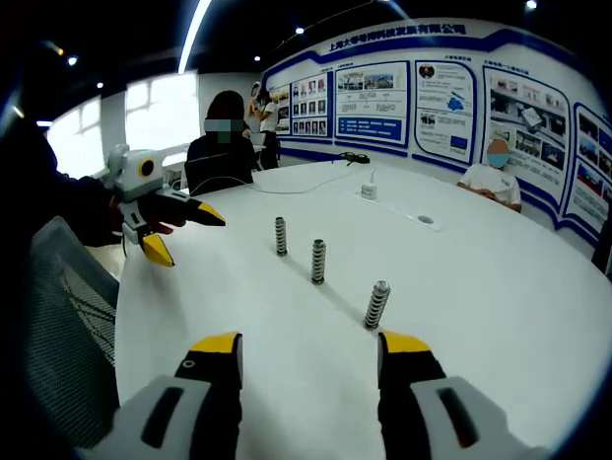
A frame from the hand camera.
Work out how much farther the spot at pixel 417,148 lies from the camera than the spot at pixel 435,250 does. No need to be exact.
1.6 meters
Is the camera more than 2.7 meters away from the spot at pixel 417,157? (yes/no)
no
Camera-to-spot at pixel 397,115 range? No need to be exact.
1.9 meters
